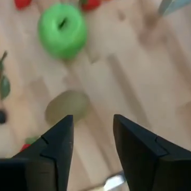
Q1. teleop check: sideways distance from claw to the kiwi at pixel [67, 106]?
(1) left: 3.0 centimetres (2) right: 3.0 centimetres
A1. 1

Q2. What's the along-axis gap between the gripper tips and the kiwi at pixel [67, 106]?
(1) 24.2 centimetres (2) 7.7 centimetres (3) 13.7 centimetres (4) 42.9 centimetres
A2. 3

